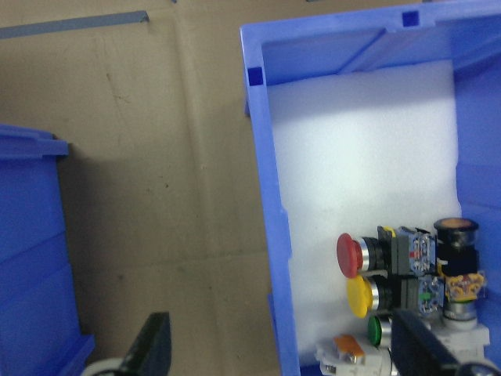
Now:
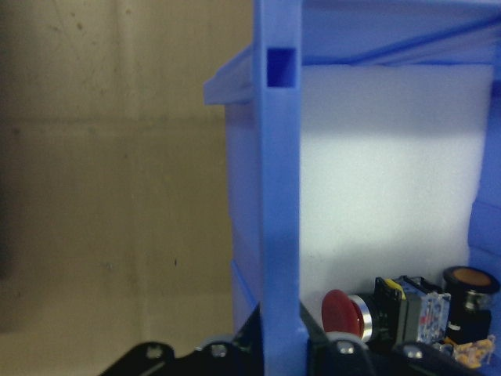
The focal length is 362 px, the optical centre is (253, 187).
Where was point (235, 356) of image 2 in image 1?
on the gripper
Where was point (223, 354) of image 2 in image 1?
on the gripper
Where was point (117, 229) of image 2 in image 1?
out of view
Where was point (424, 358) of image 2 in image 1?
on the gripper
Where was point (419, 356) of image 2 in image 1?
on the gripper
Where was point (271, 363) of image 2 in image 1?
on the gripper
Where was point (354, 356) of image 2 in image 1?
on the gripper
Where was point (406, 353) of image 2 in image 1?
on the gripper
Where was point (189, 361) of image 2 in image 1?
on the gripper
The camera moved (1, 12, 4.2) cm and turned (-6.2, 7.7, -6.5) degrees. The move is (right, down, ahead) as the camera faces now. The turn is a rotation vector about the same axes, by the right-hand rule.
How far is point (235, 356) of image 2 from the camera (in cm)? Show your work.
In image 1: it moves with the camera, so can't triangulate
Estimated depth ≈ 10.8 cm
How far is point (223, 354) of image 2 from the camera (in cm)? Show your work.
In image 1: it moves with the camera, so can't triangulate
Estimated depth ≈ 10.9 cm
